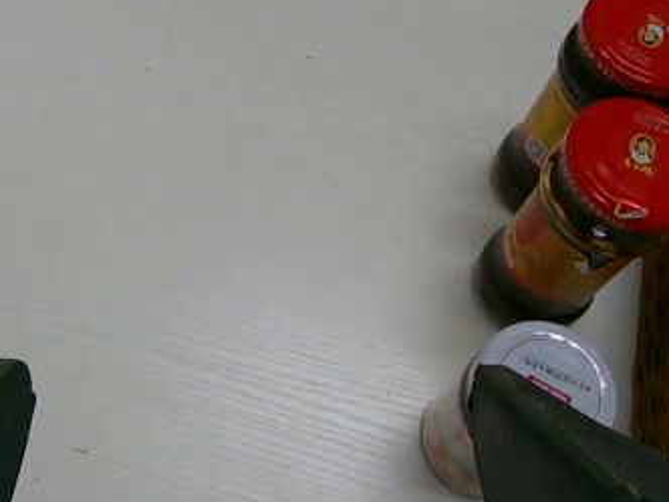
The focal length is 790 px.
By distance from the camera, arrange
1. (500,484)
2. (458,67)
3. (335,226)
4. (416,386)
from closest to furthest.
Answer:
(500,484) < (416,386) < (335,226) < (458,67)

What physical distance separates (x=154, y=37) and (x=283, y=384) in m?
0.244

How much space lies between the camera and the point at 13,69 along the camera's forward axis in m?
0.481

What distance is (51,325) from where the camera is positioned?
41.0 centimetres

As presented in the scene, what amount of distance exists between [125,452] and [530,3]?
40.9 cm

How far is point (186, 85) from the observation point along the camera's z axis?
0.494 meters

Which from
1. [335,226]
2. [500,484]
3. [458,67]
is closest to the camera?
[500,484]

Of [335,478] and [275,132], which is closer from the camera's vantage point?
[335,478]

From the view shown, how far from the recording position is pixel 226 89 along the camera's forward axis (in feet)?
1.629

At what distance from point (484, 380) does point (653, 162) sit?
241 mm

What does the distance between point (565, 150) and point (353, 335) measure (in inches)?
5.97

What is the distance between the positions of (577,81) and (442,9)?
0.611 feet

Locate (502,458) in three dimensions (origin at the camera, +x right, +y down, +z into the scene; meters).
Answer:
(0.027, 0.034, 0.130)

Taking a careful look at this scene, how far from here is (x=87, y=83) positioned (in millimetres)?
484

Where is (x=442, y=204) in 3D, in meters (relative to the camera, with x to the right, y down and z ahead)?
(0.064, -0.027, 0.483)

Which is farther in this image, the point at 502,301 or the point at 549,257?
the point at 502,301

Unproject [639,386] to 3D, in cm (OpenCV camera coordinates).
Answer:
(16.6, 7.4, 44.1)

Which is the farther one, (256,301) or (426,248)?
(426,248)

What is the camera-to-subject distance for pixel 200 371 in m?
0.412

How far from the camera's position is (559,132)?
424 millimetres

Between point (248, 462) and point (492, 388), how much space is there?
280 mm

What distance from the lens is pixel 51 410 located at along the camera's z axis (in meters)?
0.391

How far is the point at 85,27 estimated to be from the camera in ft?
1.652
